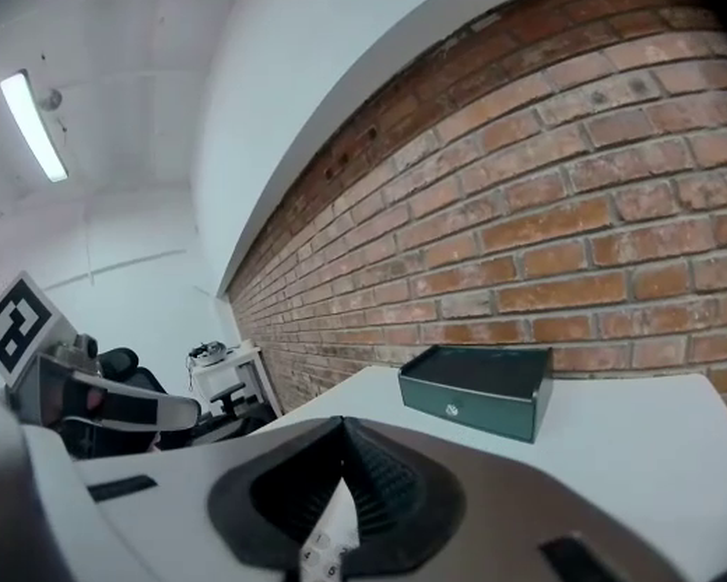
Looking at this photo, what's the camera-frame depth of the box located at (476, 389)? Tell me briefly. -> Maybe 27.1 cm.
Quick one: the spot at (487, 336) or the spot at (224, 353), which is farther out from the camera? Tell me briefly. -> My answer is the spot at (224, 353).
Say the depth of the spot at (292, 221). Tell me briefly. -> 84.3 cm from the camera.
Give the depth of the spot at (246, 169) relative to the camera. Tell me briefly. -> The camera is 74.2 cm from the spot at (246, 169).
